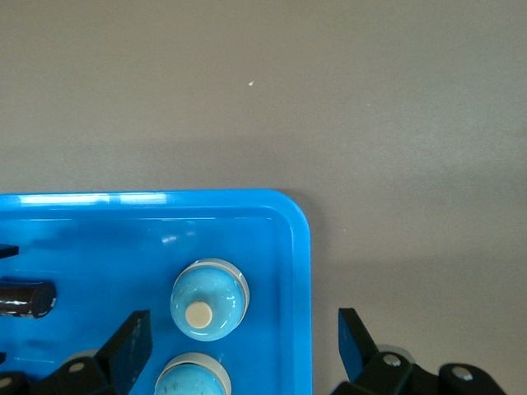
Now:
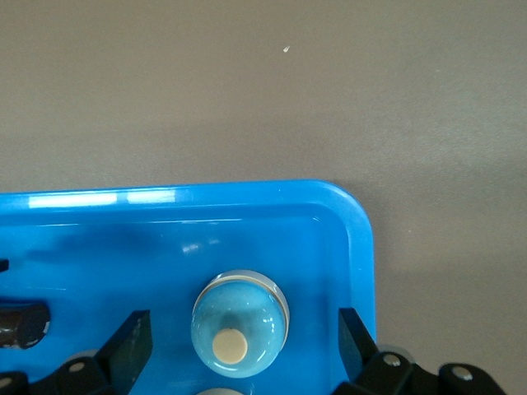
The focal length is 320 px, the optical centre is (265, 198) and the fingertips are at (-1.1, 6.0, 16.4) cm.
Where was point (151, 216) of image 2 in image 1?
[139, 214]
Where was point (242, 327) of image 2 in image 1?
[209, 300]
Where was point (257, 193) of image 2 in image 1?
[223, 199]
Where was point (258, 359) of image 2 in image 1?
[221, 326]
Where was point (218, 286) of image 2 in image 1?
[193, 270]
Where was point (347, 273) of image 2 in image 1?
[291, 262]
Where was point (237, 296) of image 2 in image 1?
[207, 278]
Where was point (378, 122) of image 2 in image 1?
[322, 143]
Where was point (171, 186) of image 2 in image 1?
[157, 191]
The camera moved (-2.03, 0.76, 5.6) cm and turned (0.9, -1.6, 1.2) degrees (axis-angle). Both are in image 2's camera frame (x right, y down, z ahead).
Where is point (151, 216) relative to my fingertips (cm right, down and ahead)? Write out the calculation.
Same point in image 1: (139, 214)
Lens distortion: small
Without the rotation = (139, 214) rotated by (-0.9, 1.6, -1.2) degrees = (150, 221)
Parallax in y = 221 − 216 = 5 px, too small to triangulate
Depth by eye ≈ 21.4 cm
Right of the camera = (x − centre x) × depth / focal length = (151 − 265) × 21.4 / 320 = -7.6 cm
Down from the camera = (y − centre y) × depth / focal length = (216 − 198) × 21.4 / 320 = 1.2 cm
Offset = (right, down, depth) − fingertips = (-7.6, 1.2, 21.4) − (-1.1, 6.0, 16.4) = (-6.5, -4.8, 5.0) cm
Would the fingertips close on that exact spot? no
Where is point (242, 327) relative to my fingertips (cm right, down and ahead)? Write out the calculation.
Same point in image 1: (209, 300)
Lens distortion: small
Without the rotation = (209, 300) rotated by (-0.9, 1.6, -1.2) degrees = (220, 306)
Parallax in x = 220 − 242 = -22 px
Pixels from centre = 220 − 265 = -45 px
Depth = (focal length × move right − pixels from centre × move ahead) / parallax = (320 × (-2.03) − (-45) × 5.6) / (-22) = (-649.6 − (-252)) / (-22) = -397.6 / (-22) = 18.1 cm
Right of the camera = (x − centre x) × depth / focal length = (242 − 265) × 18.1 / 320 = -1.3 cm
Down from the camera = (y − centre y) × depth / focal length = (327 − 198) × 18.1 / 320 = 7.3 cm
Offset = (right, down, depth) − fingertips = (-1.3, 7.3, 18.1) − (-1.1, 6.0, 16.4) = (-0.2, 1.3, 1.7) cm
Would the fingertips close on that exact spot? no
